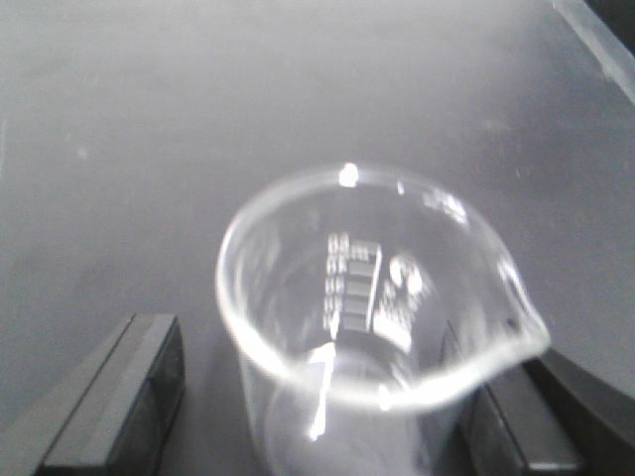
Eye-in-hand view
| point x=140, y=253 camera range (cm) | 16 |
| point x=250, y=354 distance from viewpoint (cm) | 8 |
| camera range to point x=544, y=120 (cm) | 22 |
